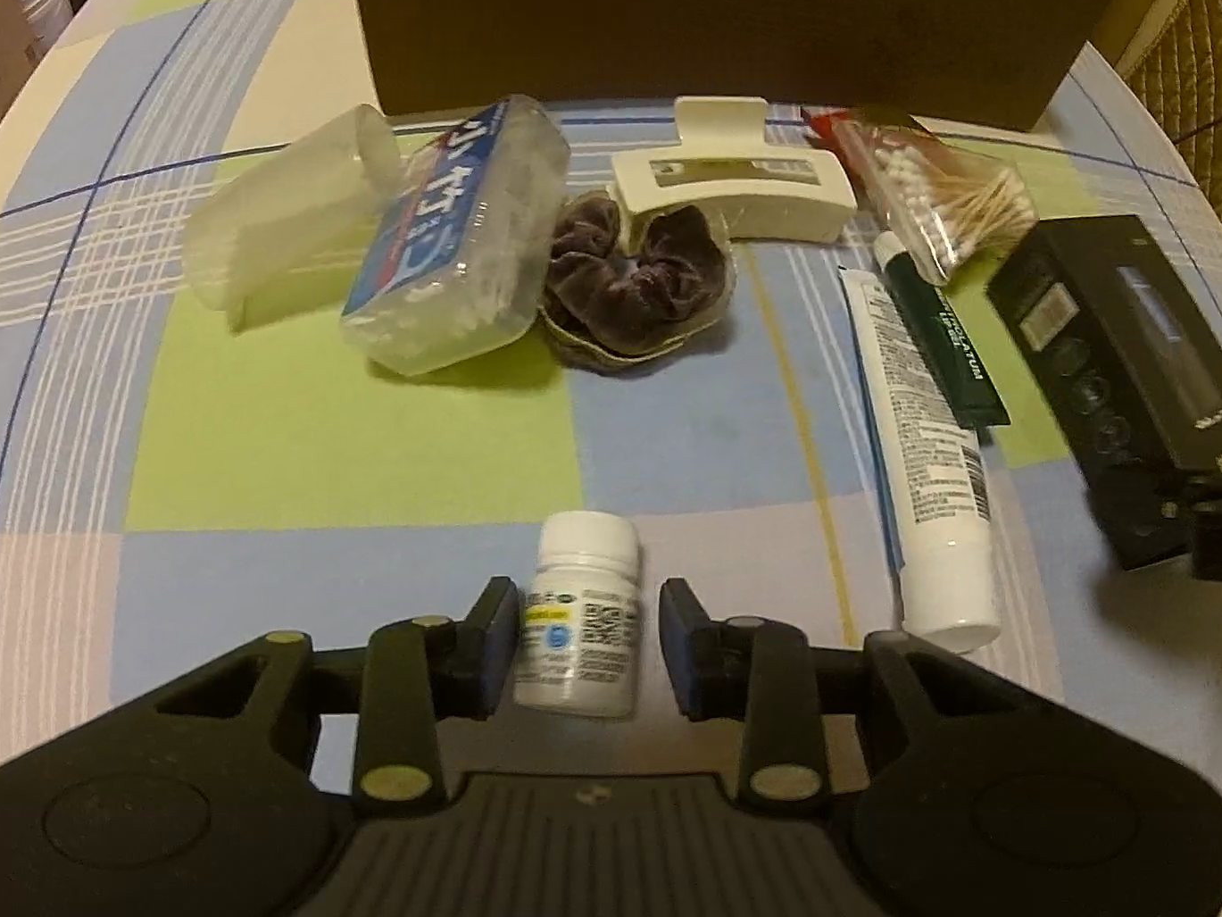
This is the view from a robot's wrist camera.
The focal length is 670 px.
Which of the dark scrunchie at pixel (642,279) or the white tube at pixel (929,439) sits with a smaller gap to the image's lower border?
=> the white tube
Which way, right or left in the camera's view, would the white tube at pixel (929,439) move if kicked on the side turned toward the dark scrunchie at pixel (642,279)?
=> right
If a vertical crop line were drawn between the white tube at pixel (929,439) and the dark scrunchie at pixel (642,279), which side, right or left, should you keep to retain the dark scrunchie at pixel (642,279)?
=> left
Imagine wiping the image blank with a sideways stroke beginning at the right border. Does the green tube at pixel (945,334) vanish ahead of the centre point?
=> yes
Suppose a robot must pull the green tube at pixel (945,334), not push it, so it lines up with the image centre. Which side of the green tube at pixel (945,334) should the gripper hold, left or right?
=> left
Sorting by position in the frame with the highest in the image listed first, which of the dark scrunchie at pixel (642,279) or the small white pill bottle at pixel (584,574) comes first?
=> the dark scrunchie
